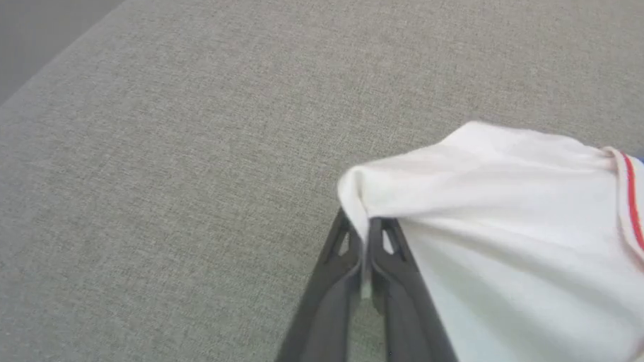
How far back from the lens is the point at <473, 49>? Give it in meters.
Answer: 0.226 meters
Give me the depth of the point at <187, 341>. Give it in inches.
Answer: 6.0 inches
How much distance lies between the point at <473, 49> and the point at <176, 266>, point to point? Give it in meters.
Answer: 0.220 meters
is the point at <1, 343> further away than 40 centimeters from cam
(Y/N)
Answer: N
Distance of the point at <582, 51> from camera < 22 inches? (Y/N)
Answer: Y
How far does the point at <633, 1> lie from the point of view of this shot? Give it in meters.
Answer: 0.268 meters
